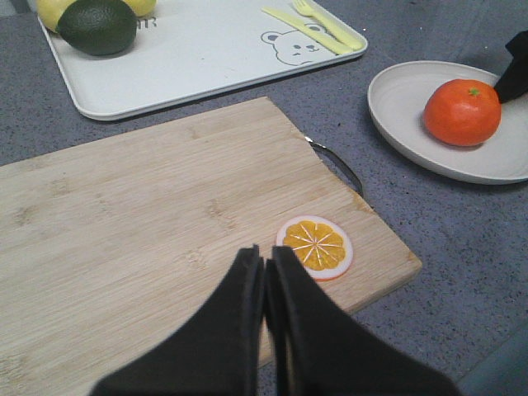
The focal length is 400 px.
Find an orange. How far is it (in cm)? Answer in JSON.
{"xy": [463, 110], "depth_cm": 39.3}
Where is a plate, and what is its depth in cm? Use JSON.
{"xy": [400, 91], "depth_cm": 48.2}
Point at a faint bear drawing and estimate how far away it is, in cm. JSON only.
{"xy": [295, 49], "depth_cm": 54.3}
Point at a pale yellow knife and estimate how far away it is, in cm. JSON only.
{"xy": [325, 40], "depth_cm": 55.8}
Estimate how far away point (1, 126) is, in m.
0.40
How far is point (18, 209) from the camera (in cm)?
31.4
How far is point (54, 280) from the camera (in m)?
0.28
